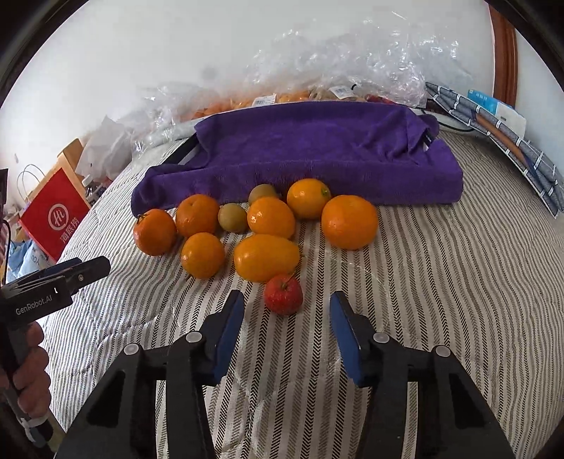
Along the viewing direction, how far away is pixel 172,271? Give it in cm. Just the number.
16.3
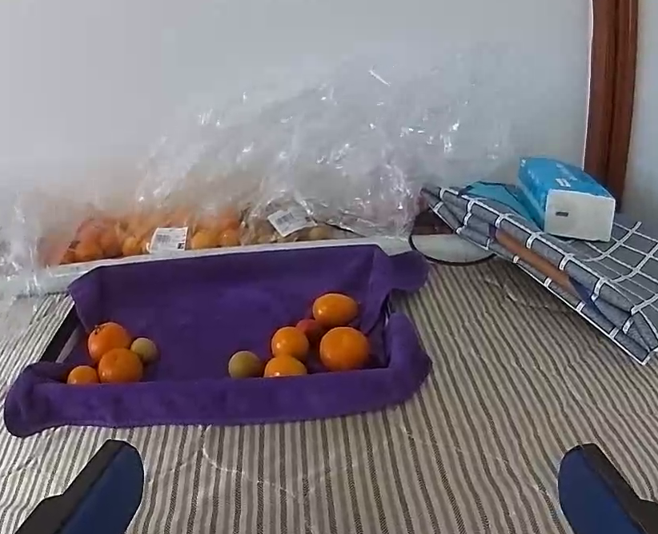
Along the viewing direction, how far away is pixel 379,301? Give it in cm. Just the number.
45.0
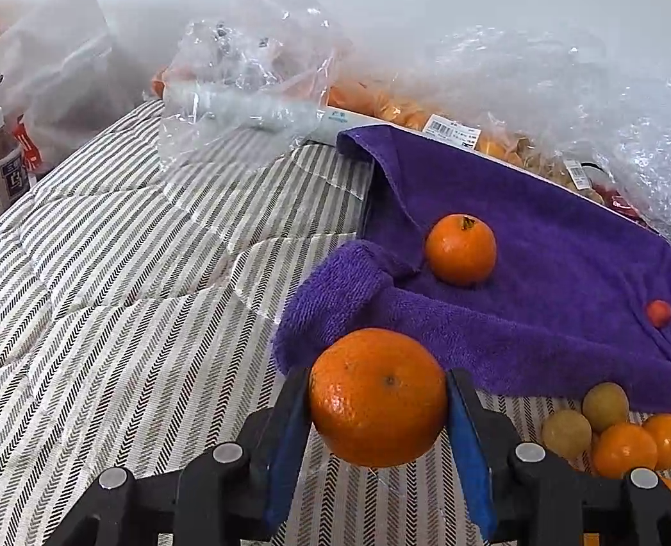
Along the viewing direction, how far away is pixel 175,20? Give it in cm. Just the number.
40.9
